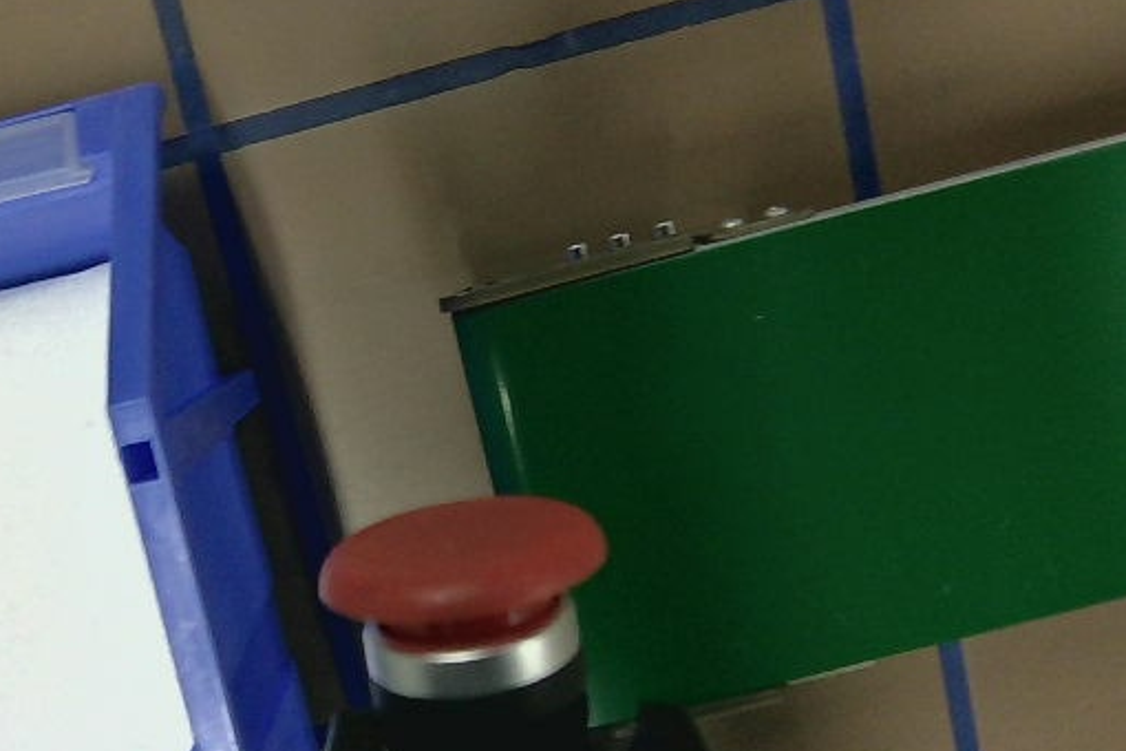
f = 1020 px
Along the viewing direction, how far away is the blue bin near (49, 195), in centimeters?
32.3 centimeters
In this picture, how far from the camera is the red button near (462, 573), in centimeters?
13.0 centimeters
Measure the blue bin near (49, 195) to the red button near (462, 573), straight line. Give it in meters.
0.247 meters
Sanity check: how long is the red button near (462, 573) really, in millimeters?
39 millimeters
